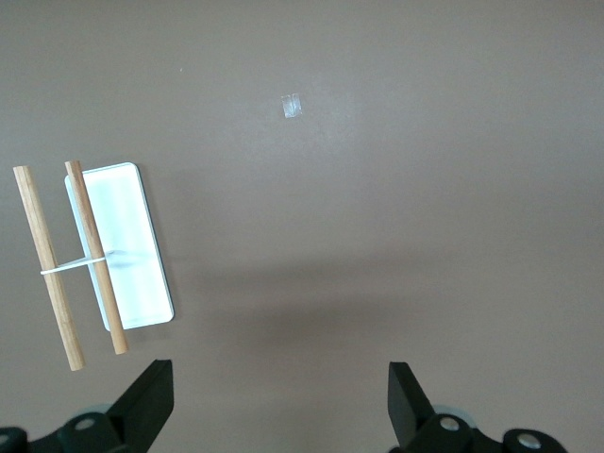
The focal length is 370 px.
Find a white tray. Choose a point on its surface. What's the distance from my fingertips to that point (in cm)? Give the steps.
Where the fingertips would meet: at (282, 368), depth ~ 16.4 cm
White tray: at (114, 186), depth ~ 52.3 cm
Forward = object depth - fingertip depth = 52.3 - 16.4 = 35.9 cm
Right of the fingertips ~ -26.3 cm
Down from the fingertips ~ -12.6 cm
Straight-line distance = sqrt(forward**2 + right**2 + down**2) = sqrt(35.9**2 + (-26.3)**2 + (-12.6)**2) = 46.3 cm
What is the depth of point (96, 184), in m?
0.523
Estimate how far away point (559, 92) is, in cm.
49.6
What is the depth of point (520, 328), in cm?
54.0
